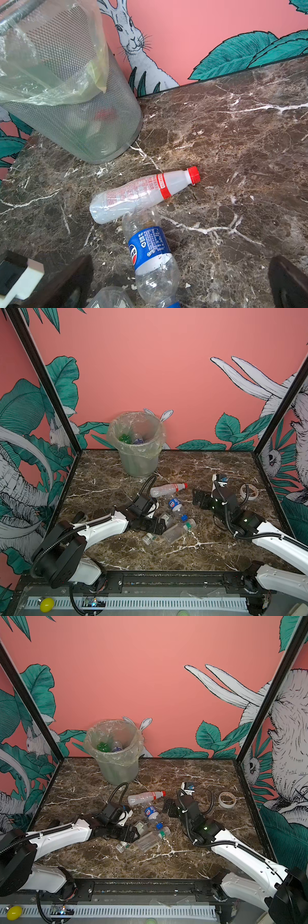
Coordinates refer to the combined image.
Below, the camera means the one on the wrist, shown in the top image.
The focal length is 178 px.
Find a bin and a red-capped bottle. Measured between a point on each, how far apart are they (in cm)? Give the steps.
Bin: pixel (81, 118), depth ≈ 34.4 cm
Red-capped bottle: pixel (139, 192), depth ≈ 31.2 cm
Gap across the image ≈ 17.7 cm
Depth gap = 34.4 − 31.2 = 3.2 cm
Distance = √(gap across the image² + depth gap²) = √(17.7² + 3.2²) = 18.0 cm
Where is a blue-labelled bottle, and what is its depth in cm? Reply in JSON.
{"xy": [150, 249], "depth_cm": 25.1}
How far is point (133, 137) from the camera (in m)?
0.455
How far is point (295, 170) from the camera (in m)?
0.297
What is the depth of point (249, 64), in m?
0.488
